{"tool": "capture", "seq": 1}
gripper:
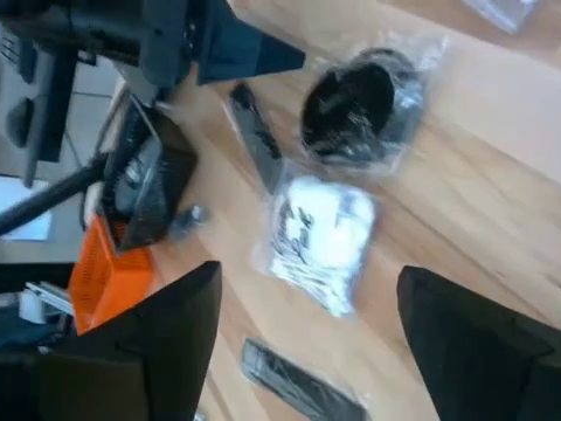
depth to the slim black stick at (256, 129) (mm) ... 342
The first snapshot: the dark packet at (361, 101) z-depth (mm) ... 248
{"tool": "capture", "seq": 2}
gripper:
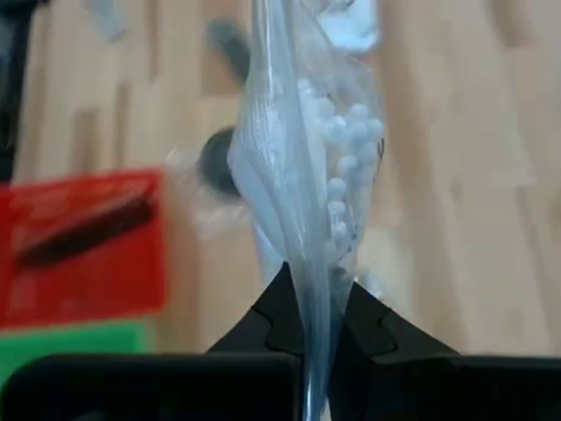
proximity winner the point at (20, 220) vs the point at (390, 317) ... point at (390, 317)
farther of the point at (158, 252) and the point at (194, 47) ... point at (194, 47)
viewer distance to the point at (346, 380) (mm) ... 70
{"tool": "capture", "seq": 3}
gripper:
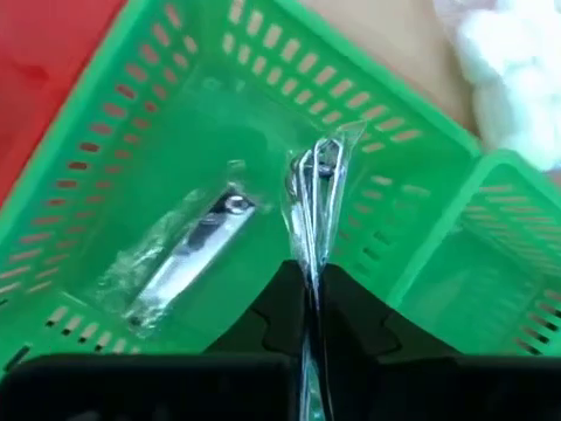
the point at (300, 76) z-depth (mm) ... 134
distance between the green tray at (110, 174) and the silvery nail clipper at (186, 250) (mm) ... 43
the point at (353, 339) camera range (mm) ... 66
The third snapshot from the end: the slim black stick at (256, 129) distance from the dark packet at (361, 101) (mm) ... 119
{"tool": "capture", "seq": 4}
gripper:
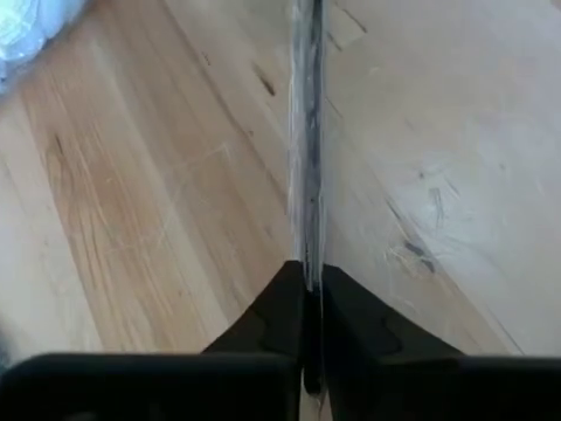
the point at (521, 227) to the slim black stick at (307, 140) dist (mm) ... 65
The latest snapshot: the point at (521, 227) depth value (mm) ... 100
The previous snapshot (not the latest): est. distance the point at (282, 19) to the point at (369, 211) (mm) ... 82
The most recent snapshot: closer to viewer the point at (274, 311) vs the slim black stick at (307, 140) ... point at (274, 311)
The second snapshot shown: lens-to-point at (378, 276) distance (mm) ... 332
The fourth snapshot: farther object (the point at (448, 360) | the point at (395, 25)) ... point at (395, 25)
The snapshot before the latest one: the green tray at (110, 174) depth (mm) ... 152
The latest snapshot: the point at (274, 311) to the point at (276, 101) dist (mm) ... 81
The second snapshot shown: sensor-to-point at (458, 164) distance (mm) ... 360
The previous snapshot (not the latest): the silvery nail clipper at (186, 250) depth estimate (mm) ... 159
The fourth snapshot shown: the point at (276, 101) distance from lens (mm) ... 130
